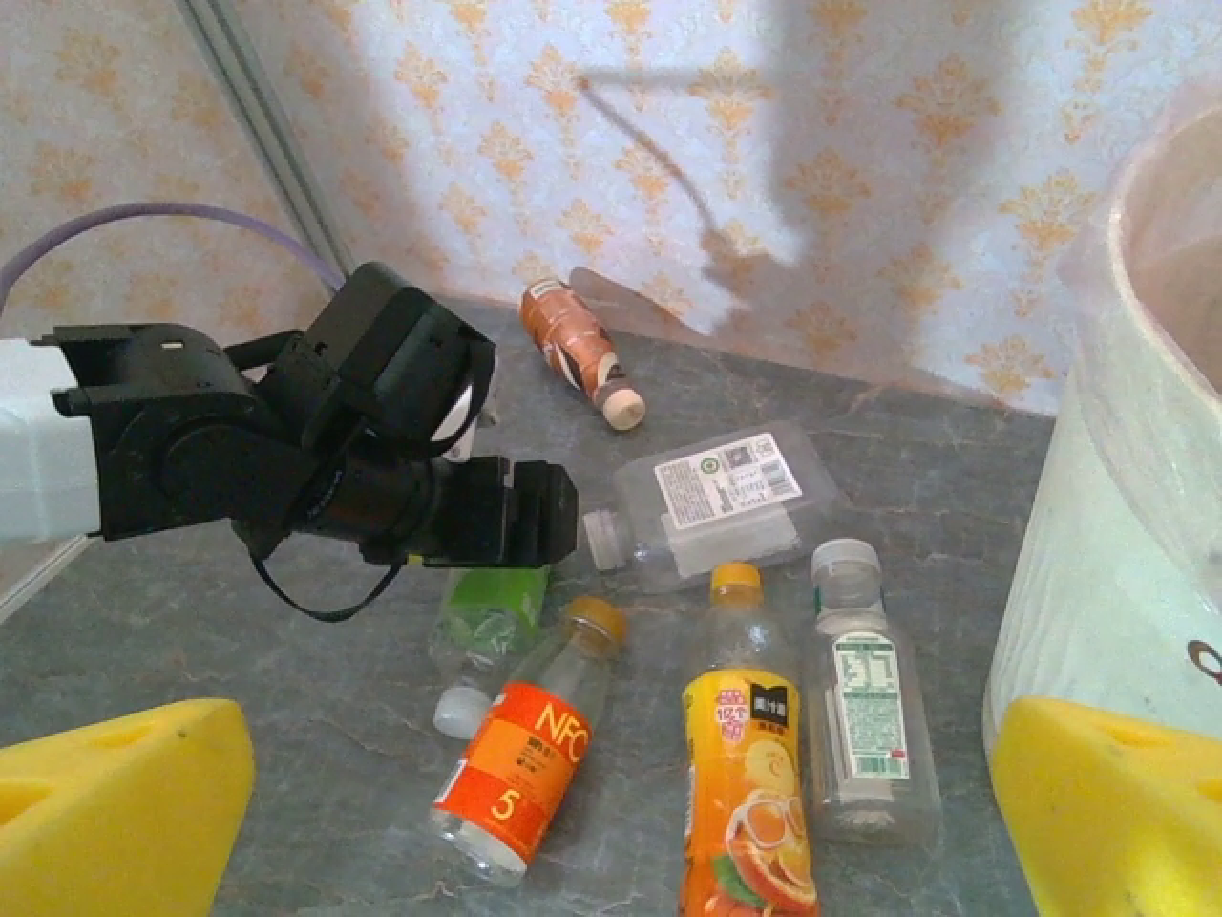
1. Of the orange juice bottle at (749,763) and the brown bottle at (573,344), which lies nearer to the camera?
the orange juice bottle
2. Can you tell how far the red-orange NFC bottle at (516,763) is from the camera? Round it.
~0.38 m
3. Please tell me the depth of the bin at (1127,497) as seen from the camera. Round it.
~0.22 m
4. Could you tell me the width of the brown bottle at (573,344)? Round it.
~0.05 m
